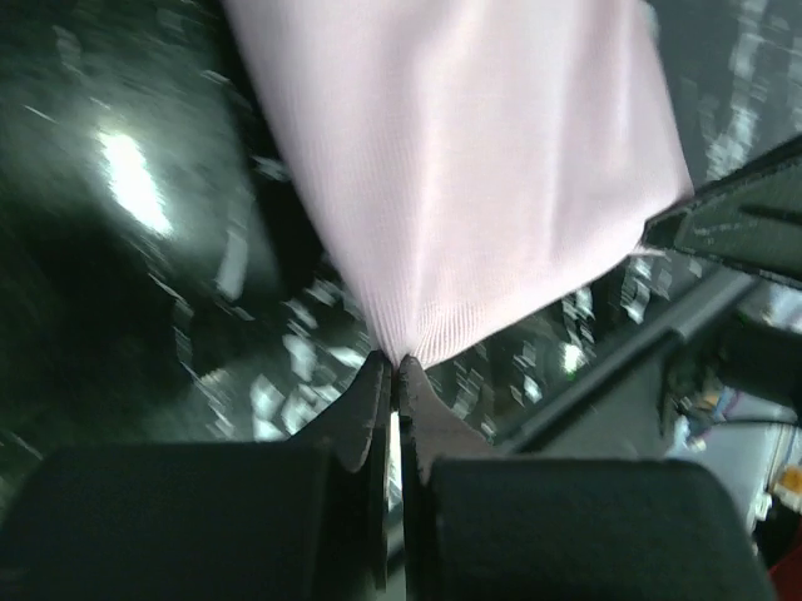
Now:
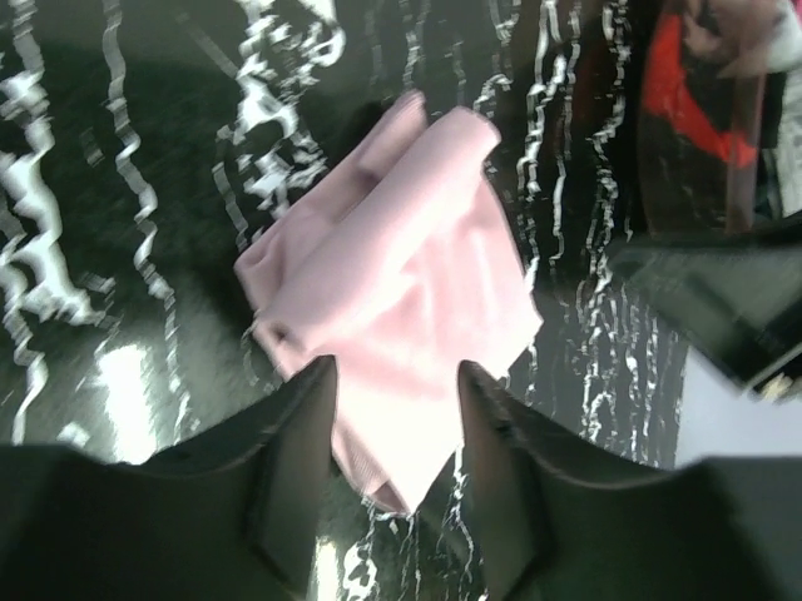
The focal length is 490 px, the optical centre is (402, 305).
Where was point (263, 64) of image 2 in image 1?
out of view
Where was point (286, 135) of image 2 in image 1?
out of view
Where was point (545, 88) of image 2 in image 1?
out of view
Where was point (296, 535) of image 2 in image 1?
on the gripper
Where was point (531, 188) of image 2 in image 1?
out of view
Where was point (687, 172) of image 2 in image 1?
out of view
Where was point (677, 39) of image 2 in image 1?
out of view
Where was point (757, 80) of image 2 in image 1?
out of view
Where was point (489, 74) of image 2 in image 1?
out of view
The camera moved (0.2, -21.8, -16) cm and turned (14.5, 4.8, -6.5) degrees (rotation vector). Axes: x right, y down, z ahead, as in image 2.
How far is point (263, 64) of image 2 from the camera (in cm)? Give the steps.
Same point in image 1: out of view, so can't triangulate
Depth by eye ≈ 22.6 cm
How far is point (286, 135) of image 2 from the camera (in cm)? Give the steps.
Same point in image 1: out of view, so can't triangulate
Depth by eye ≈ 23.9 cm
